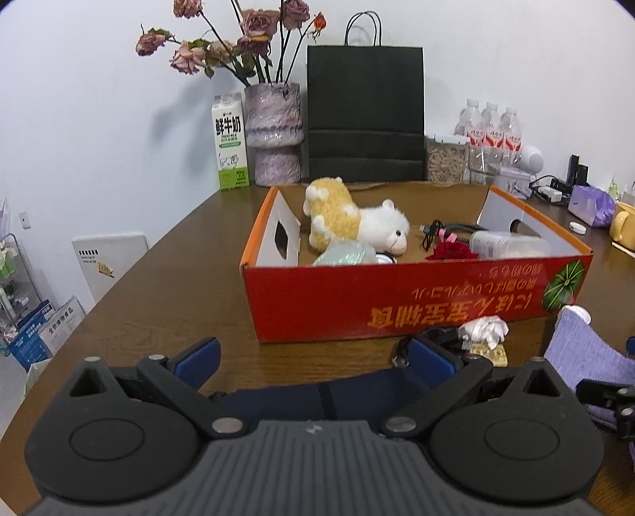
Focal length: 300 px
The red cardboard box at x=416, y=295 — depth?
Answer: 8.1 inches from the camera.
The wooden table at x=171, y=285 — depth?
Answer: 12.4 inches from the camera.
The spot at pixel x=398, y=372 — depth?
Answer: 7.6 inches from the camera.
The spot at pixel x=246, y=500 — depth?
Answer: 1.4 inches from the camera.
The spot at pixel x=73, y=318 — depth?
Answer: 41.1 inches from the camera.
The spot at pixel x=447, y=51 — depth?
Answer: 21.8 inches from the camera.
